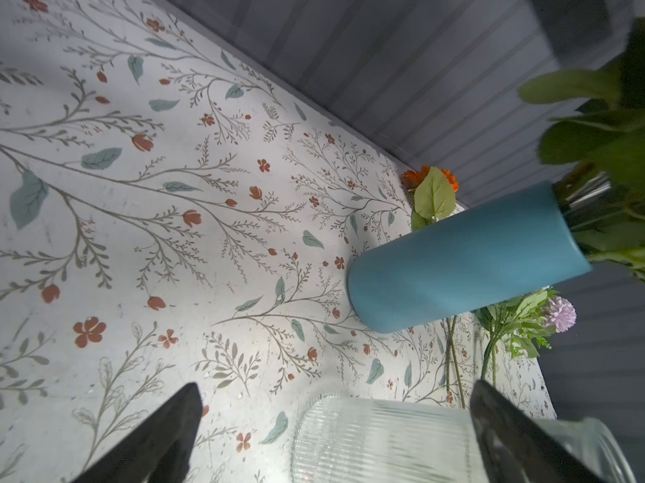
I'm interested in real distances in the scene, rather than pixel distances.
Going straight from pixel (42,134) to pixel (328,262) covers 26.2 cm.
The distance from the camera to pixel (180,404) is 8.6 cm.
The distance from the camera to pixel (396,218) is 46.2 cm.
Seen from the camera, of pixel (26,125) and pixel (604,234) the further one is pixel (26,125).
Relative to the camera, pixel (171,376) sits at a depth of 19.8 cm.
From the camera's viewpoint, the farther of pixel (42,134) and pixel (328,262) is pixel (328,262).
